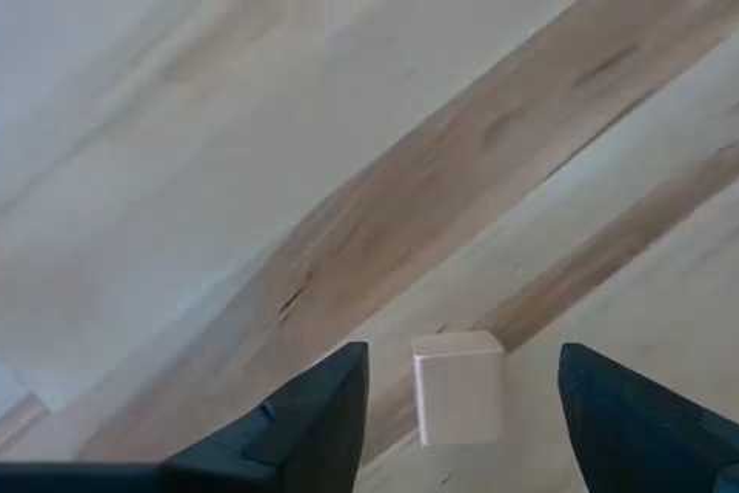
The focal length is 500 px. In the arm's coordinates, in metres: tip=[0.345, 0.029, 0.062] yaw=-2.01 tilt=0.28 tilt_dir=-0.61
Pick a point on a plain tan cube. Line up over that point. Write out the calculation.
Plain tan cube: at (456, 356)
Spot straight below the gripper: (443, 316)
Offset right in the image ≈ 0.002 m
Offset up in the image ≈ -0.010 m
Image right, in the arm's axes = (cos(yaw), sin(yaw)) = (cos(-2.01), sin(-2.01)) = (-0.425, -0.905)
Image up, in the arm's axes = (-sin(yaw), cos(yaw)) = (0.905, -0.425)
Move = offset right · image right + offset up · image up = 0.002 · (-0.425, -0.905) + (-0.010) · (0.905, -0.425) = (-0.010, 0.002) m
Target = tip + move = (0.345, 0.029) + (-0.010, 0.002) = (0.335, 0.031) m
Length of the move = √((-0.010)² + 0.002²) = 0.010 m
Lined up before moving (within 0.02 m)? 0.010 < 0.02, so yes
